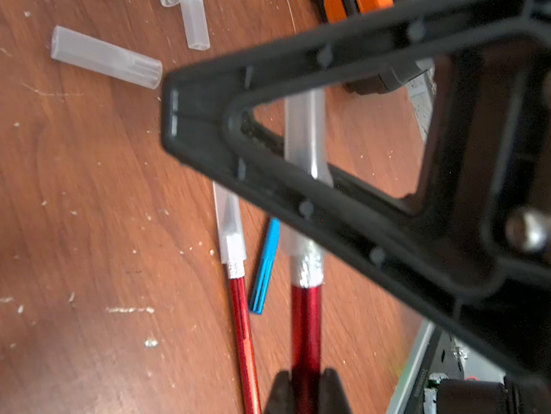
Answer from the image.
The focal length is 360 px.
**Question:** Along the viewing direction, how far away is the red knife at (306,329)?
A. 0.09 meters
B. 0.05 meters
C. 0.14 meters
D. 0.03 meters
**Answer:** A. 0.09 meters

**Question:** In three-dimensional space, how far apart are the red knife at (306,329) and the surface at (151,30)?
A. 0.31 meters
B. 0.04 meters
C. 0.16 meters
D. 0.08 meters
**Answer:** C. 0.16 meters

**Question:** Camera distance of the surface at (126,102)?
A. 0.16 meters
B. 0.26 meters
**Answer:** A. 0.16 meters

**Question:** What's the depth to the surface at (151,30)?
A. 1.68 meters
B. 0.80 meters
C. 0.38 meters
D. 0.18 meters
**Answer:** D. 0.18 meters

**Question:** What's the depth to the surface at (280,216)?
A. 0.05 meters
B. 0.07 meters
**Answer:** B. 0.07 meters

**Question:** How far is the surface at (126,102) to the surface at (136,213)? Roughly is fine.
**Answer:** 0.05 meters

